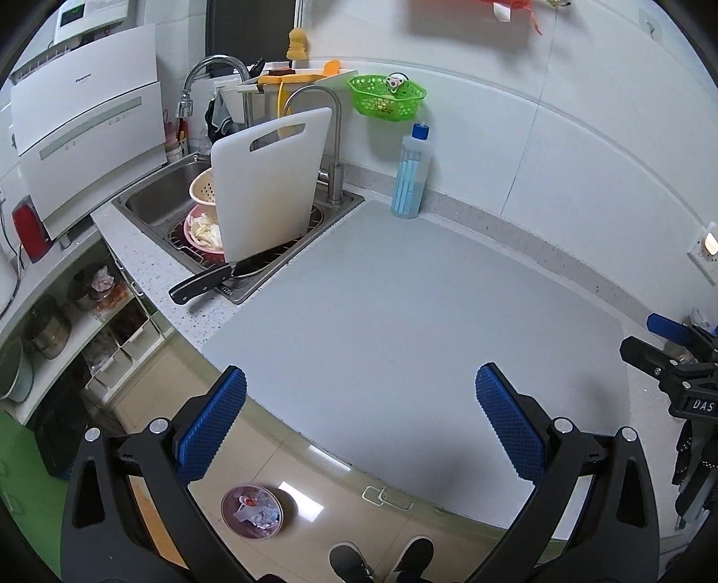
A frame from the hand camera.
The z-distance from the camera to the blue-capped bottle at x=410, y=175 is 52.0 cm.
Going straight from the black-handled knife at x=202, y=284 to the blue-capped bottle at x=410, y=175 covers 43.6 cm.
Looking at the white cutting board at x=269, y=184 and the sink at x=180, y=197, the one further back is the sink.
